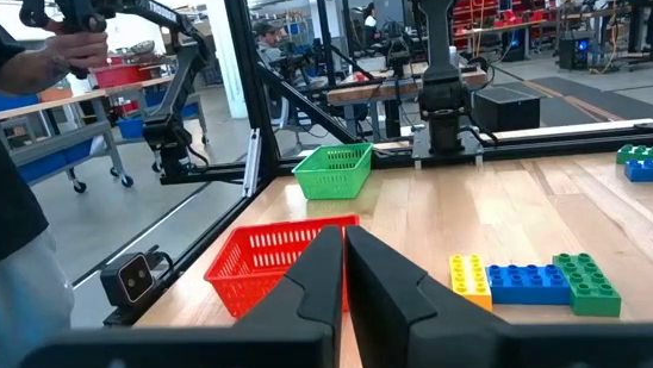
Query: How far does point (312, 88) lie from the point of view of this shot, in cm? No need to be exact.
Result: 221 centimeters
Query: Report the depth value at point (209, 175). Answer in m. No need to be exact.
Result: 0.88 meters
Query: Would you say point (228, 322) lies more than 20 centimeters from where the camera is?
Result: yes
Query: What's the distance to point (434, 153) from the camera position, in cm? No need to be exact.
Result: 73 centimeters
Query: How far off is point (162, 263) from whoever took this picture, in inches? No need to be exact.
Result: 20 inches
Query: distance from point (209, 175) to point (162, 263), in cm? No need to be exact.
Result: 39 centimeters
